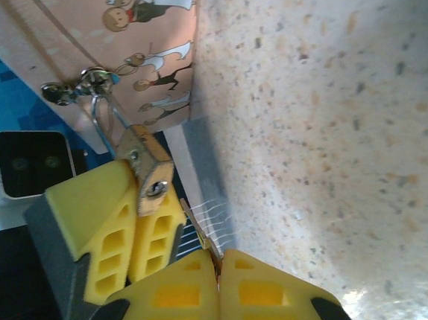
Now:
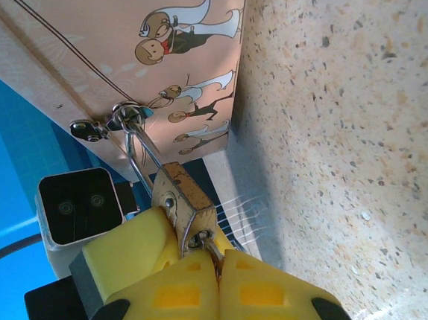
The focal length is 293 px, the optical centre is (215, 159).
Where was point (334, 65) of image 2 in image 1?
[265, 66]
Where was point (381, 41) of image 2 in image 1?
[297, 43]
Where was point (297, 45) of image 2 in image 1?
[237, 46]
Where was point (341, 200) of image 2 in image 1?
[279, 200]
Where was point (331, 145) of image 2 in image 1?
[268, 145]
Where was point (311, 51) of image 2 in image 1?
[248, 52]
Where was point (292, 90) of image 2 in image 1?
[237, 90]
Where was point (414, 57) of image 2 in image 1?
[321, 58]
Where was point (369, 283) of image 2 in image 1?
hidden
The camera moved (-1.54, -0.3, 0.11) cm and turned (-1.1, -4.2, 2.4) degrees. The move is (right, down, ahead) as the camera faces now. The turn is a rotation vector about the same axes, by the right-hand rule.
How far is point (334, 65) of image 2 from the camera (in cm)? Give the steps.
Same point in image 1: (265, 66)
Lens distortion: small
Without the rotation = (265, 66) rotated by (1.1, 4.2, -2.4) degrees = (284, 56)
Shift in x = 284 − 334 = -50 px
Pixels from centre = 284 − 215 = 69 px
Depth = (focal length × move right − pixels from centre × move ahead) ÷ shift = (293 × (-1.54) − 69 × 0.11) ÷ (-50) = (-451.22 − 7.59) ÷ (-50) = -458.81 ÷ (-50) = 9.2 cm
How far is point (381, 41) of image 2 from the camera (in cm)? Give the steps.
Same point in image 1: (297, 43)
Lens distortion: small
Without the rotation = (297, 43) rotated by (1.1, 4.2, -2.4) degrees = (316, 30)
Shift in x = 316 − 381 = -65 px
Pixels from centre = 316 − 215 = 101 px
Depth = (focal length × move right − pixels from centre × move ahead) ÷ shift = (293 × (-1.54) − 101 × 0.11) ÷ (-65) = (-451.22 − 11.11) ÷ (-65) = -462.33 ÷ (-65) = 7.1 cm
